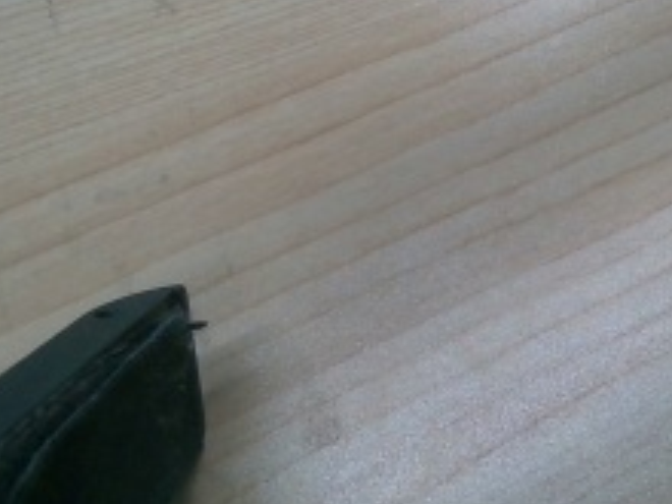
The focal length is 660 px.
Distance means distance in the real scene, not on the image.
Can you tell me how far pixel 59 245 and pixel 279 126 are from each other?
4.2 cm

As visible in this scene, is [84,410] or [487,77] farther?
[487,77]

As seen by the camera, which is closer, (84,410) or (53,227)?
(84,410)

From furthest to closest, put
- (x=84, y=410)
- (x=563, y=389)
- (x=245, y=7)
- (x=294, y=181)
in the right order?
(x=245, y=7)
(x=294, y=181)
(x=563, y=389)
(x=84, y=410)

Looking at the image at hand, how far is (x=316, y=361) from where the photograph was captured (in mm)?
101

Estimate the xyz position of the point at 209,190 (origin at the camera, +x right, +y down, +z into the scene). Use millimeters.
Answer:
(-21, -10, 120)

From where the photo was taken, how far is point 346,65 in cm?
12.9

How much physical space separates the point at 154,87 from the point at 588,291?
0.089 metres

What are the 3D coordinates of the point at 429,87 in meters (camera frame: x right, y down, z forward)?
(0.018, -0.031, 0.124)

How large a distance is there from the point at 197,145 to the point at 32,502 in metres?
0.077

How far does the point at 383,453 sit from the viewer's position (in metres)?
0.093

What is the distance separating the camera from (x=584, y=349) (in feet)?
0.312

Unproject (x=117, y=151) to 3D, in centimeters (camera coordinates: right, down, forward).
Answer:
(-3.8, -1.8, 12.7)

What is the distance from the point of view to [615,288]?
0.099 metres

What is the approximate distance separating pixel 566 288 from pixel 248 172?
58 millimetres

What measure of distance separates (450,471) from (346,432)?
0.016m

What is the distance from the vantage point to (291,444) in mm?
96

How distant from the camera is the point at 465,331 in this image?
10.0cm

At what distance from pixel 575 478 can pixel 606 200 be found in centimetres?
4.7

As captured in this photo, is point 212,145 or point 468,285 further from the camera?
point 212,145

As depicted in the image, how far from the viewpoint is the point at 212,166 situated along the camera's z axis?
122 mm

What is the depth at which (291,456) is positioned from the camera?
95 mm

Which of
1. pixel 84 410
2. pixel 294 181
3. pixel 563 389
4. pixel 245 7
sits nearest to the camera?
pixel 84 410
